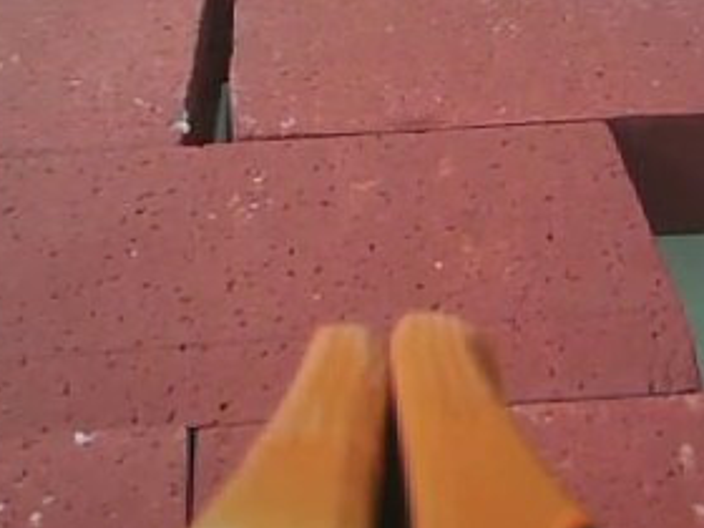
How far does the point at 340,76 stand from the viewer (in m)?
0.427

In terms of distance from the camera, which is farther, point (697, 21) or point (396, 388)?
point (697, 21)

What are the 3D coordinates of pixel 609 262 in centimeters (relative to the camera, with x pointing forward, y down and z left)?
(34.1, 0.0, -7.1)

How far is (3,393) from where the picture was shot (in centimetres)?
31.6

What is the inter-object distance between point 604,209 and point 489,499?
0.921 feet

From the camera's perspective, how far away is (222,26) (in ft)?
1.583

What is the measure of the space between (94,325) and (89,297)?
0.012 metres

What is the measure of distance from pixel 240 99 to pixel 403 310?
0.398 ft

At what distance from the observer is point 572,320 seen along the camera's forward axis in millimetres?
324

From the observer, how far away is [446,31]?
0.448 m

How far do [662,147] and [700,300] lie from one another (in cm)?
5.1

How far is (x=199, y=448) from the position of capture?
297 millimetres

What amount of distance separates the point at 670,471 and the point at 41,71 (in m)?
0.262

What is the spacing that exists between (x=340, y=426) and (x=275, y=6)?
0.389 metres

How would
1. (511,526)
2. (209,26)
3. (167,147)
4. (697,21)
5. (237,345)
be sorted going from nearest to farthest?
1. (511,526)
2. (237,345)
3. (167,147)
4. (697,21)
5. (209,26)

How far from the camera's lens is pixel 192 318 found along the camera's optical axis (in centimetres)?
33.3

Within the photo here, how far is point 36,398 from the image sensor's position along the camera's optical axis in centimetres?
31.3

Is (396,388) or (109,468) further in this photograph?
(109,468)

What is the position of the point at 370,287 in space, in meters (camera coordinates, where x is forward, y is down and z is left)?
(0.338, 0.006, -0.005)

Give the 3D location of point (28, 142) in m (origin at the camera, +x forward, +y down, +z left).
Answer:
(0.403, -0.040, 0.104)

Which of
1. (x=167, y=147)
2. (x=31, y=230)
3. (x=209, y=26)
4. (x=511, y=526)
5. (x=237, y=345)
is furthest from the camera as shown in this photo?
(x=209, y=26)

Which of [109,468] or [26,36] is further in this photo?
[26,36]

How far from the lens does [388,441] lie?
3.89 inches
